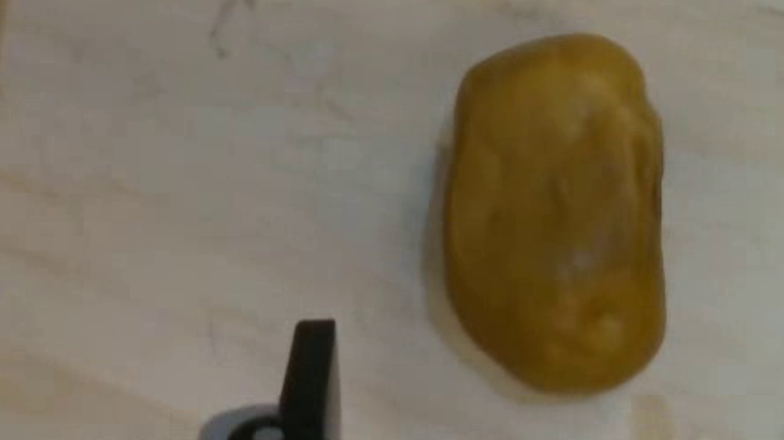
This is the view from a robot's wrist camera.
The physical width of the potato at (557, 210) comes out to 2 inches.
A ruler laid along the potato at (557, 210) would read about 4 inches.
